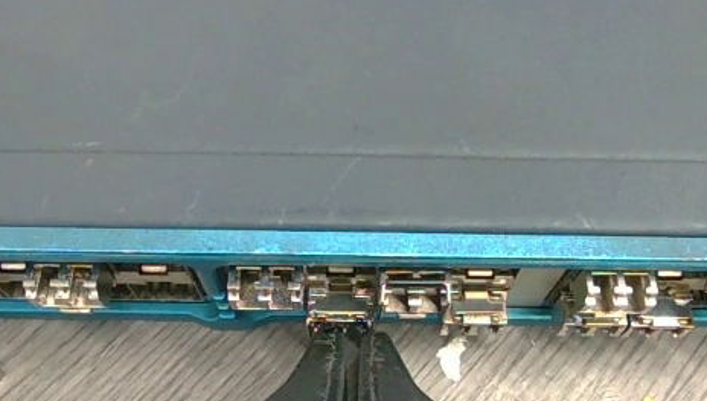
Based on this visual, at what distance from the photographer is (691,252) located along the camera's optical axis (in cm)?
11.6

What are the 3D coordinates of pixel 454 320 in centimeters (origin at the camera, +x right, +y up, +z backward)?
(1.9, -2.3, -12.3)

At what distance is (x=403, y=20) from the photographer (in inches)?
5.59

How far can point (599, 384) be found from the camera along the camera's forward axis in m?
0.15

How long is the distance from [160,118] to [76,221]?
26mm

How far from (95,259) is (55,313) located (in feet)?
0.14

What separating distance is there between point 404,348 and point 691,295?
0.203 feet

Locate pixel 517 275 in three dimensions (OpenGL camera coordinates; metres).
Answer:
(0.030, -0.014, -0.119)

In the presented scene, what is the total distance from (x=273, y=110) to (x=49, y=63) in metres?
0.05

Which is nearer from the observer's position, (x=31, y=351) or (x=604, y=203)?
(x=604, y=203)

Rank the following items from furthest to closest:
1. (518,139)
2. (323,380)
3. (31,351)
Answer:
(31,351) > (518,139) > (323,380)

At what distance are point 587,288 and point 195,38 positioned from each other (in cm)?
9.2

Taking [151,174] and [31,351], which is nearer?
[151,174]

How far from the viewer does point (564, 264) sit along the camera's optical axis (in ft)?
0.38

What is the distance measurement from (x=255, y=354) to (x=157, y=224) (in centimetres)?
4.6

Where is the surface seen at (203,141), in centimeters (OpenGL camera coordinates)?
(-2.8, 1.1, -12.8)

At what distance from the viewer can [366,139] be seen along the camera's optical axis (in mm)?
128

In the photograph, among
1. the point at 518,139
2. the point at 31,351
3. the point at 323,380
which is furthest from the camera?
the point at 31,351

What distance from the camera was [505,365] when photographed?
14.9 centimetres

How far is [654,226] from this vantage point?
4.66 inches

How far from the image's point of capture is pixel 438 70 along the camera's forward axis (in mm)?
136

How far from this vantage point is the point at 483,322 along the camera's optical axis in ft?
0.40

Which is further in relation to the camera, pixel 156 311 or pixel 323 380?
pixel 156 311
